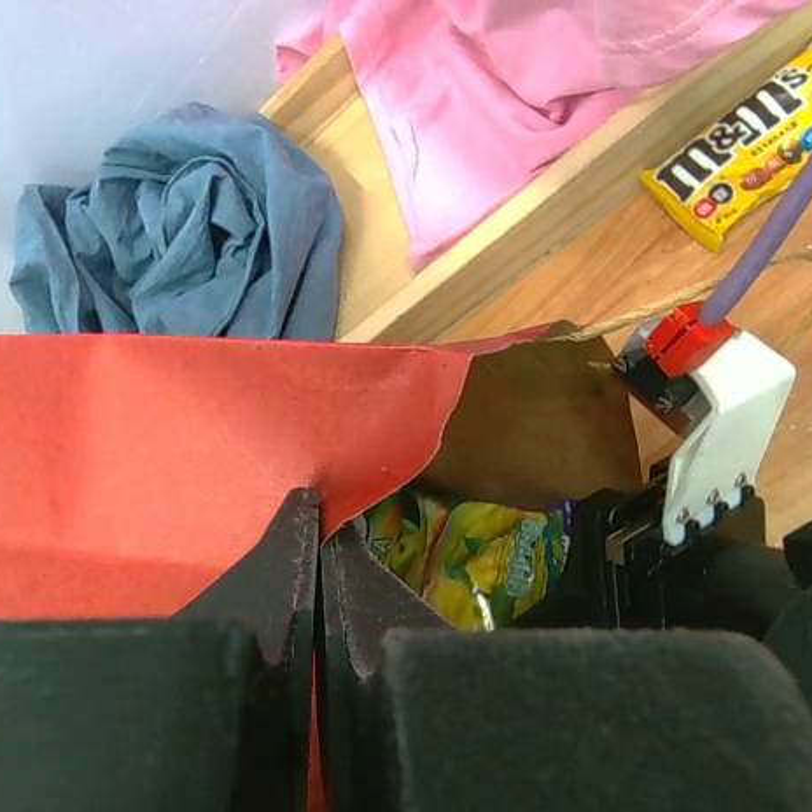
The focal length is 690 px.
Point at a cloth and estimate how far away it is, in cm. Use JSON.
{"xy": [203, 231], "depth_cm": 46.1}
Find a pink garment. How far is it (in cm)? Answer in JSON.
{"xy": [480, 88], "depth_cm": 45.0}
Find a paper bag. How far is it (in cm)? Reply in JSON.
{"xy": [28, 476], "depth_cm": 17.0}
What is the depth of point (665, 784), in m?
0.030
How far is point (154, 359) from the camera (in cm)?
16.2
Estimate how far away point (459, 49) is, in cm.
47.3
